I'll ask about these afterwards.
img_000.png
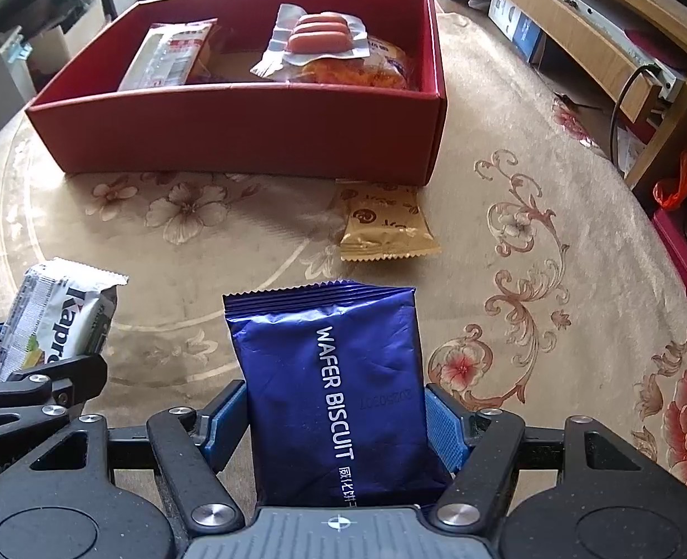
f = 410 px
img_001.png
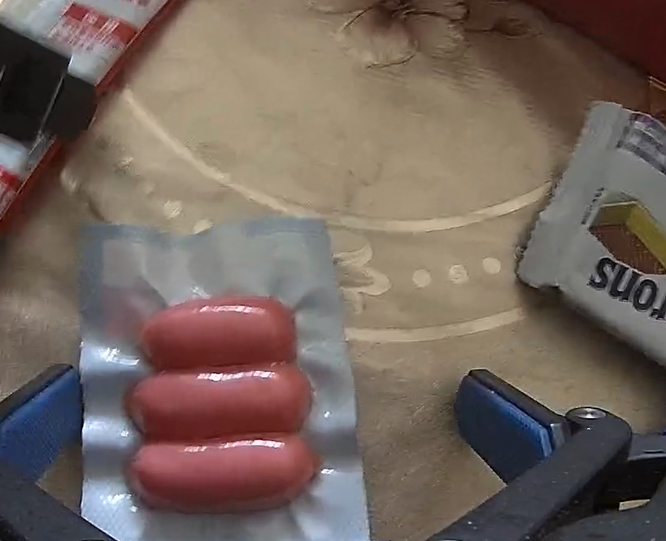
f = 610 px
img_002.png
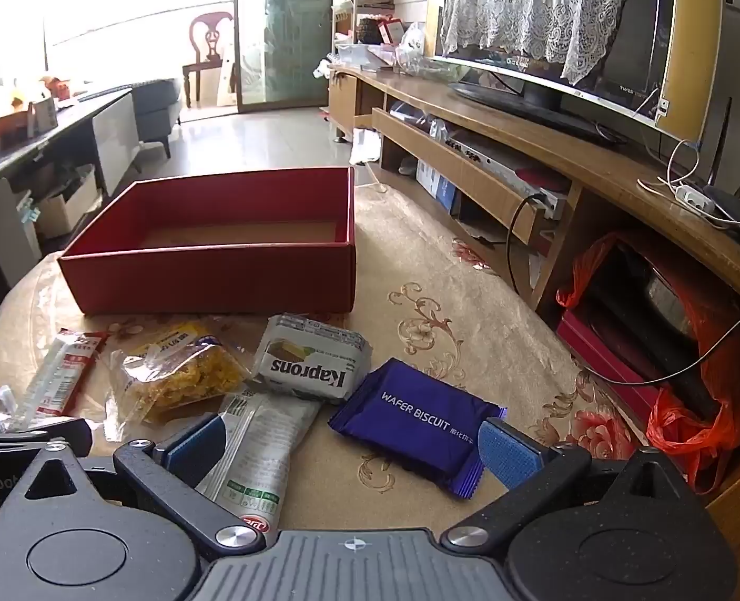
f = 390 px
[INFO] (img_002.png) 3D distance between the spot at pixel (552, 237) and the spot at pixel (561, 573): 23.0 in
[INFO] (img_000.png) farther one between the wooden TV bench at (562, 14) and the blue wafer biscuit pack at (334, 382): The wooden TV bench
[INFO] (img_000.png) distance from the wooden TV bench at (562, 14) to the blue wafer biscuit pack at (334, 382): 21.6 in
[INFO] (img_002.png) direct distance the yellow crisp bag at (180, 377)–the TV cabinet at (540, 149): 19.0 in
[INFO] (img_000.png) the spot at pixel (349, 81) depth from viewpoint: 9.9 in
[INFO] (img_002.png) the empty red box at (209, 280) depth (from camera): 12.0 in
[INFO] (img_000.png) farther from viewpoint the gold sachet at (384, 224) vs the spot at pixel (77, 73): The spot at pixel (77, 73)
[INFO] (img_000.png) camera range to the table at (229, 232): 9.3 in
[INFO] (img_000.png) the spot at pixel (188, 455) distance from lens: 2.8 in
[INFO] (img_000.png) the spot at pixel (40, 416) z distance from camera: 3.2 in
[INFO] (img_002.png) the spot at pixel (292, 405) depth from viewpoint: 9.8 in
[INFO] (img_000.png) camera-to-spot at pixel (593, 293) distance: 8.4 in
